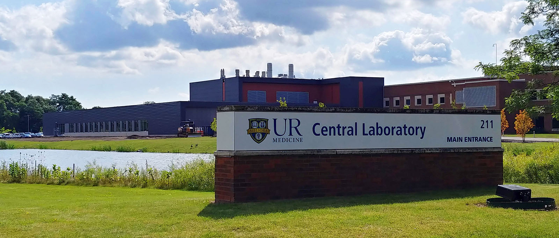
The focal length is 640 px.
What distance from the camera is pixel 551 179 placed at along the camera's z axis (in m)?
18.6

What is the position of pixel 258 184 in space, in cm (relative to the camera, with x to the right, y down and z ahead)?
(-39, 122, 1189)

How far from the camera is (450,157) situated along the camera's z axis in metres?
13.9

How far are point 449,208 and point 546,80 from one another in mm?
50665

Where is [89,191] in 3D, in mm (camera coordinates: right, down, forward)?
(-5810, 2224, 19500)

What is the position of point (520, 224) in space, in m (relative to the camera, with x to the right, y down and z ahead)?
(3.56, 1.56, 9.40)

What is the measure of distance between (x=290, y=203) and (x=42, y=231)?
14.3 ft

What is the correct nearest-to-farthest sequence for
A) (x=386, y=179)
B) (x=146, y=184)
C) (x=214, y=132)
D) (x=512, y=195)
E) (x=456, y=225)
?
(x=456, y=225) < (x=512, y=195) < (x=386, y=179) < (x=146, y=184) < (x=214, y=132)

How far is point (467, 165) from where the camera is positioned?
1404cm

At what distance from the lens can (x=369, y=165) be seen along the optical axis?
13078 millimetres

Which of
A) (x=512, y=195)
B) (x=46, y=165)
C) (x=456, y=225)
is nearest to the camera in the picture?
(x=456, y=225)

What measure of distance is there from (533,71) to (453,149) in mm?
8617

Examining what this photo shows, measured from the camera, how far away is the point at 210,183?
20.2m

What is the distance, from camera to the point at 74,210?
11.4 m

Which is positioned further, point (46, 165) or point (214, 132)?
point (214, 132)

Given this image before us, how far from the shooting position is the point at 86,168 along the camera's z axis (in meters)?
27.9

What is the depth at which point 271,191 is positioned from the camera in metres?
12.0

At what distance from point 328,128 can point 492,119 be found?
168 inches

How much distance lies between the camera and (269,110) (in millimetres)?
12219

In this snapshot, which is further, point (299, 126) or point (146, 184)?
point (146, 184)

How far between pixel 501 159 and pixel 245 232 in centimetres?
767

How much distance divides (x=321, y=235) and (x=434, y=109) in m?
6.00

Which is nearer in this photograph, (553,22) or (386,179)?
(386,179)
